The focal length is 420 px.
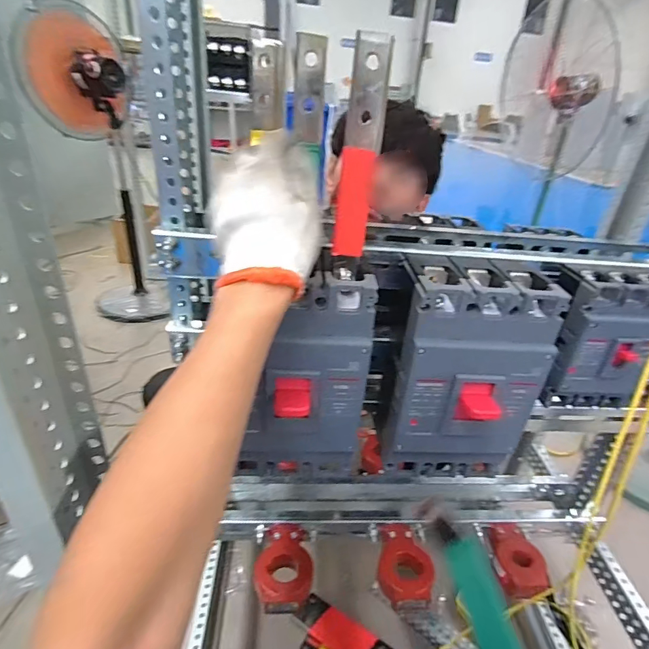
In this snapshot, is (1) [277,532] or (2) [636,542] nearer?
(1) [277,532]

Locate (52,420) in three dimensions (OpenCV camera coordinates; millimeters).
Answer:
(-210, 74, 332)

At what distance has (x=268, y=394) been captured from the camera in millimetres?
427

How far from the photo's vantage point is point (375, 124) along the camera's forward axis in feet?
1.211

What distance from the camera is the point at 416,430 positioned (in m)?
0.462

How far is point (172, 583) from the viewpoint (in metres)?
0.242

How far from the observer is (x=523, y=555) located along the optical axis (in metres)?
0.663

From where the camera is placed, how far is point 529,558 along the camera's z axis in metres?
0.661

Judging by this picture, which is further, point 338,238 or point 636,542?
point 636,542

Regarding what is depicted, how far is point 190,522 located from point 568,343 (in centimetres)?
43.3

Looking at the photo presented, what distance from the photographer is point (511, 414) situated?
458mm

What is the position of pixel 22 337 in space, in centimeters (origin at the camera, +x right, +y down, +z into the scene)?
(-20.3, 0.9, 29.2)

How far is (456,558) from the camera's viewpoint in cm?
33.1

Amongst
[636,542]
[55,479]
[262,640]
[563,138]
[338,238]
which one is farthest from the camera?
[563,138]

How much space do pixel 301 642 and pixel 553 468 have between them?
25.87 inches

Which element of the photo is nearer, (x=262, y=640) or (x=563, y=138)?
(x=262, y=640)

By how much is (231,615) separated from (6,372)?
2.986 ft

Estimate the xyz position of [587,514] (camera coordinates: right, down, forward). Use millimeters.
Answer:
(494, 355, 758)

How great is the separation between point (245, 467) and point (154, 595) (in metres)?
0.263

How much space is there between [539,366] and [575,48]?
2167 mm

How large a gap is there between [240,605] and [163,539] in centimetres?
85.2

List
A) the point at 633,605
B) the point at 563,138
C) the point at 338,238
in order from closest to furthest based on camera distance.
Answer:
the point at 338,238, the point at 633,605, the point at 563,138

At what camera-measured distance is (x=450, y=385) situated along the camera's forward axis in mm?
437
